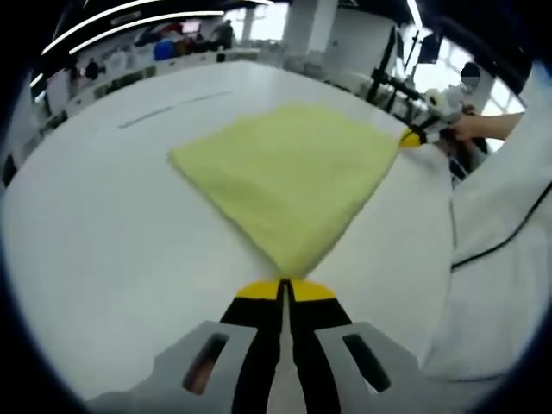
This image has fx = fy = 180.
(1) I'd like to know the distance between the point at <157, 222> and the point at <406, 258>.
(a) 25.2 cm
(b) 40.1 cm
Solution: (a) 25.2 cm
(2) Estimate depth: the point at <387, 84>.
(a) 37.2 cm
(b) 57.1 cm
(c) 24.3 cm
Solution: (b) 57.1 cm
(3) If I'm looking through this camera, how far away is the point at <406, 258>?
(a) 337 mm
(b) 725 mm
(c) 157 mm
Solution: (c) 157 mm
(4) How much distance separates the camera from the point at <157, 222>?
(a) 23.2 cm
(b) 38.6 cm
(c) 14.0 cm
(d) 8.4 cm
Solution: (c) 14.0 cm
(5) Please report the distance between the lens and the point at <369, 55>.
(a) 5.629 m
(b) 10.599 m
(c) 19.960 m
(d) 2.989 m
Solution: (d) 2.989 m
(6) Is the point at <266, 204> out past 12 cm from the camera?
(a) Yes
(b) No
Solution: (a) Yes
